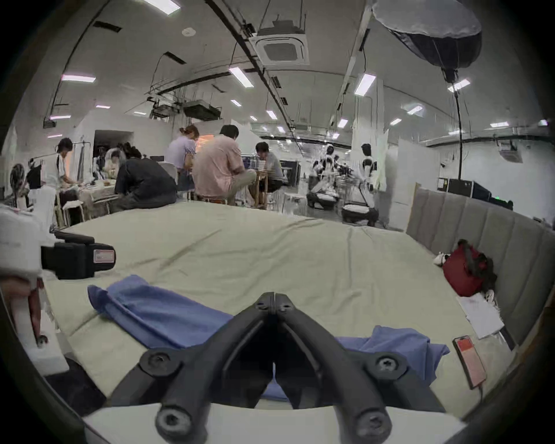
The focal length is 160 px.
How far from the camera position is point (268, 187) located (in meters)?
2.647

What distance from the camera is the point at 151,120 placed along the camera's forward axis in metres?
4.257

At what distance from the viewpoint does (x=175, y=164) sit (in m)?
1.487

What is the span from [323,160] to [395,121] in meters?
3.926

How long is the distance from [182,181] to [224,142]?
68.1 centimetres

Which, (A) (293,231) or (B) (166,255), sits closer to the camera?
(B) (166,255)

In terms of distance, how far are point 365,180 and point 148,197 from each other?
300.4 centimetres

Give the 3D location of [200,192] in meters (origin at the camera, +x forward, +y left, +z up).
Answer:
(1.436, 0.734, 0.285)

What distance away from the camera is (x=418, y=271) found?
0.475 m

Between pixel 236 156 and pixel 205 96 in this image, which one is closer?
pixel 236 156

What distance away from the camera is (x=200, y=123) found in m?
5.548

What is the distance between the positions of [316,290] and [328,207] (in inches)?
135.53

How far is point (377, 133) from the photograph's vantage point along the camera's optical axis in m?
4.379

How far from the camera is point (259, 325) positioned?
0.074 m

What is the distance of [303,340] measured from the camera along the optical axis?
60mm

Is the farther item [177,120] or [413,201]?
[177,120]

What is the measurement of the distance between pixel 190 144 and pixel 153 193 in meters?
0.904

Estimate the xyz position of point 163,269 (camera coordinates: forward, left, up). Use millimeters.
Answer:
(362, 305, -127)

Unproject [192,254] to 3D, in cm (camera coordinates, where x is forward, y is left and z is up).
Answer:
(46.4, 26.5, -10.0)

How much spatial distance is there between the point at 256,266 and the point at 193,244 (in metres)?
0.251

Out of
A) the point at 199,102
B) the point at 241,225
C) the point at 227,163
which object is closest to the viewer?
the point at 241,225

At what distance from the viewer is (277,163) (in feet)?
8.239

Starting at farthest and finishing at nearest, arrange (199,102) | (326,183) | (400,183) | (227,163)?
(199,102), (326,183), (400,183), (227,163)
